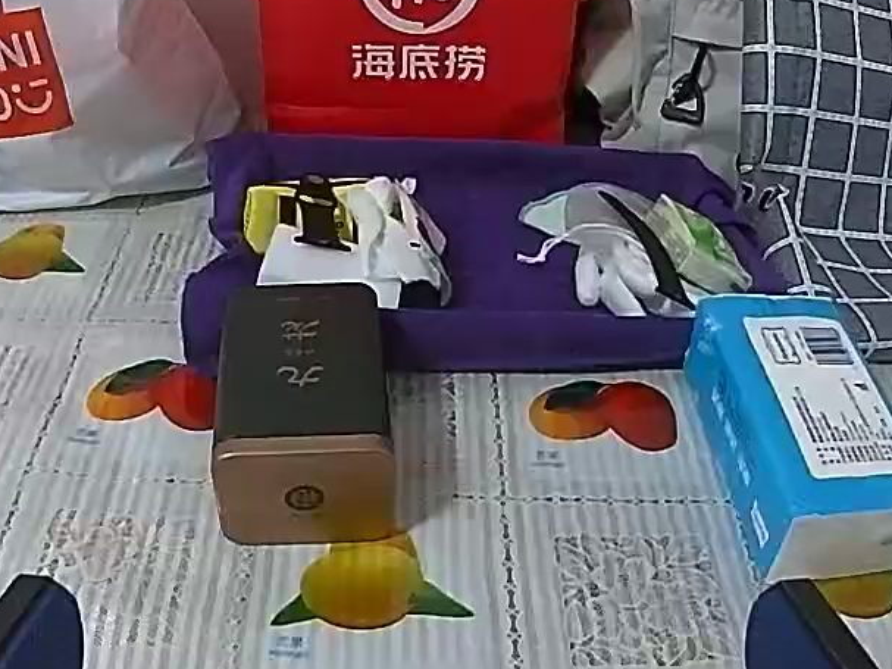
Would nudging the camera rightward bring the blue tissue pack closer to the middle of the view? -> yes
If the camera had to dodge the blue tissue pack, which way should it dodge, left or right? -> left
